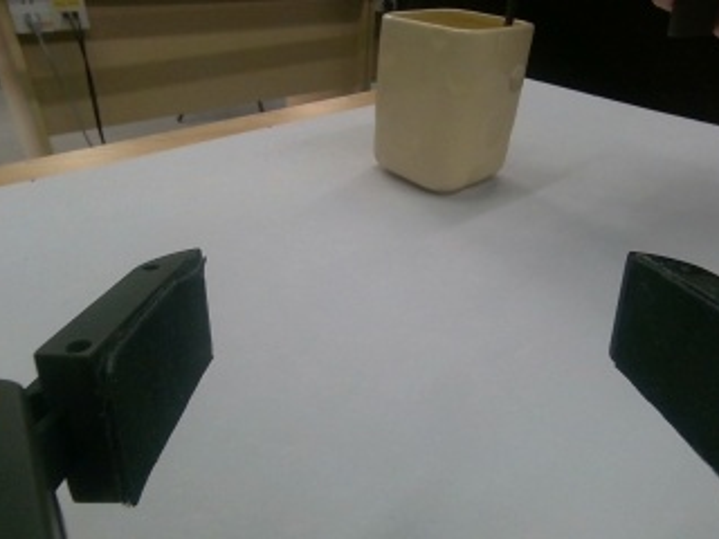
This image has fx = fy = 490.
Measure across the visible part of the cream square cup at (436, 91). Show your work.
Real size ≈ 10.0 cm
Opposite edges: (374, 85), (517, 101)
Size in pixels = √((517 − 374)² + (101 − 85)²) = 144 px
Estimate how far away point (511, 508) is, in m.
0.162
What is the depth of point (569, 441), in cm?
18.4
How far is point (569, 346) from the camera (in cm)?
22.6
